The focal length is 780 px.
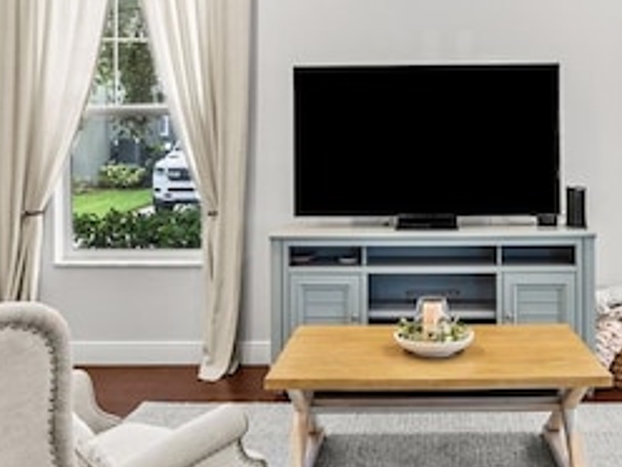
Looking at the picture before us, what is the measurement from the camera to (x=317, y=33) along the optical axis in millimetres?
4273

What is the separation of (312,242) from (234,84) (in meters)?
1.00

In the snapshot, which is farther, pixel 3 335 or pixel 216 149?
pixel 216 149

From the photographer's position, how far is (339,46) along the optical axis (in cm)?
427

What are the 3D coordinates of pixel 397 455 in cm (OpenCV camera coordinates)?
(35, 86, 313)

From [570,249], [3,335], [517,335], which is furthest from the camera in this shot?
[570,249]

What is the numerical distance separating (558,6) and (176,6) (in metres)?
2.10

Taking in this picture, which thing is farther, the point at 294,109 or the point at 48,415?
the point at 294,109

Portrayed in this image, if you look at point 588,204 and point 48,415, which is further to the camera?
point 588,204

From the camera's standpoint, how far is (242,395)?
4060mm

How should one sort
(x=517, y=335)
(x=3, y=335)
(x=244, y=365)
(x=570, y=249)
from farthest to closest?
(x=244, y=365)
(x=570, y=249)
(x=517, y=335)
(x=3, y=335)

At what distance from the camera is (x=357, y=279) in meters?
3.96

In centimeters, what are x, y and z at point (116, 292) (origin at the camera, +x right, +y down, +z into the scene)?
(-107, 32, 462)

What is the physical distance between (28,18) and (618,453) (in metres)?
3.71

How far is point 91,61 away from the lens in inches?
173

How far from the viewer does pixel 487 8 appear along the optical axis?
414 cm

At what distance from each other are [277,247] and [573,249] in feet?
4.89

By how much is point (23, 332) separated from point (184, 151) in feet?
9.62

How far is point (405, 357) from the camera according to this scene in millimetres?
2850

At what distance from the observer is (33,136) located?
4479 mm

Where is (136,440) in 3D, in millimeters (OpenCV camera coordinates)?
(-452, 544, 2218)

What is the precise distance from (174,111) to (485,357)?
237 centimetres

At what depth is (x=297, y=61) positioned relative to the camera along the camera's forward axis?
4302 millimetres
